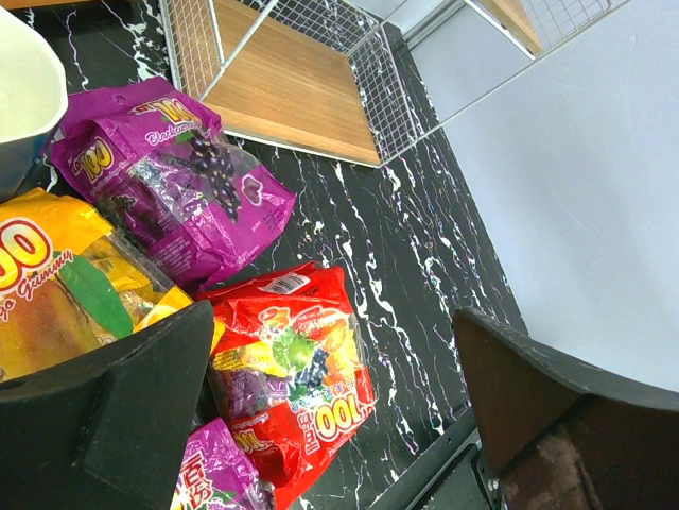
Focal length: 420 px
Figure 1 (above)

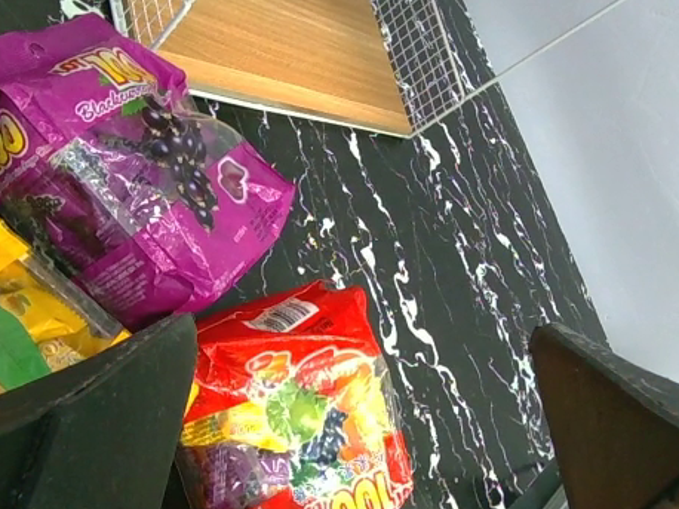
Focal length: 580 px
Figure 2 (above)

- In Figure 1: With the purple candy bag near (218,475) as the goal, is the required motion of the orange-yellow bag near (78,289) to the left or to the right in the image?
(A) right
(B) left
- (A)
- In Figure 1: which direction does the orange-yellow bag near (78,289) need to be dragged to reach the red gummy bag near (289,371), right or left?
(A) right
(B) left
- (A)
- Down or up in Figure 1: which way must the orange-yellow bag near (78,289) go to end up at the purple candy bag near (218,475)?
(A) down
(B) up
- (A)
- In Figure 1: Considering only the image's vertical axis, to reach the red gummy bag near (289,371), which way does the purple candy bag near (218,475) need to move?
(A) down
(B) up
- (B)
